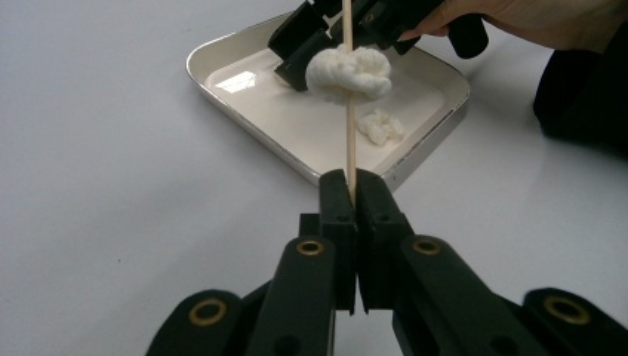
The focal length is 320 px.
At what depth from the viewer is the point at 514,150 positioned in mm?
209

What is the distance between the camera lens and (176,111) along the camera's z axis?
19.5 cm

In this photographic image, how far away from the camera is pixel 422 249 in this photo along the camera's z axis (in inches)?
2.58

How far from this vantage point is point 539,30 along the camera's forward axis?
0.19 metres

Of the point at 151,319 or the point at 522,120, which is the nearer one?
the point at 151,319

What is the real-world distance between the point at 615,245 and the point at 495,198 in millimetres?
63

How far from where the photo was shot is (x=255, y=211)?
0.16 metres

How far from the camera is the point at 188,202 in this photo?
0.16 meters

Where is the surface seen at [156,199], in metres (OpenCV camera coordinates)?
(-0.076, 0.011, 0.155)

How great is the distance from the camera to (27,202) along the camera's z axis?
0.15 metres

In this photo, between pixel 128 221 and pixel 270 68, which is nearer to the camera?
pixel 128 221

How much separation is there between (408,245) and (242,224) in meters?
0.10

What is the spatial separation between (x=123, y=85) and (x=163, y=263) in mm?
132

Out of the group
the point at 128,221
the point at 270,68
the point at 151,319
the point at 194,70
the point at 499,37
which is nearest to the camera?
the point at 151,319

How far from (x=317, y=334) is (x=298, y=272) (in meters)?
0.02

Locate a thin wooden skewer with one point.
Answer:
(350, 140)

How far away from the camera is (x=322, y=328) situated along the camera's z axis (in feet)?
0.16

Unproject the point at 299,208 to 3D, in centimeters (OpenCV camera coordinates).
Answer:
(-0.6, 1.6, 16.1)
